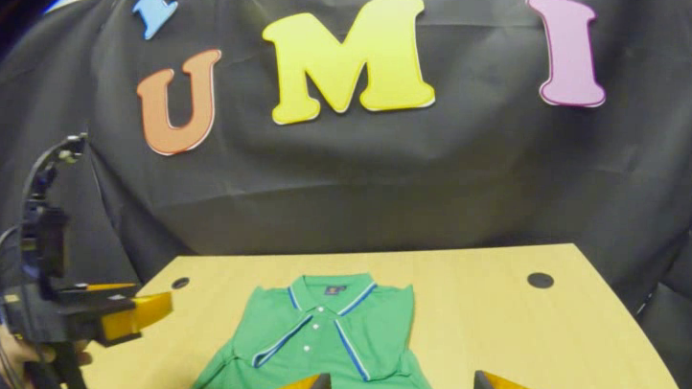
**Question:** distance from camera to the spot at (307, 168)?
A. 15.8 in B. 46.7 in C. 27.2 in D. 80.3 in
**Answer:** C.

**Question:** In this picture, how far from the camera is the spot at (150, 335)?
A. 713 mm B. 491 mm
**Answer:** B.

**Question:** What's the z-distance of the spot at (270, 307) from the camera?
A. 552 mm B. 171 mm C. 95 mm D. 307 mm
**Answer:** A.

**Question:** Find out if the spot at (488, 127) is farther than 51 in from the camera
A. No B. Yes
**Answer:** A.

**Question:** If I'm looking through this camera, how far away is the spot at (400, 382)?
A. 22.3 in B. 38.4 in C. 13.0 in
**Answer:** C.

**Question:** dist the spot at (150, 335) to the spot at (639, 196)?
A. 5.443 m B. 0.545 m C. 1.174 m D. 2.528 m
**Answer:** C.

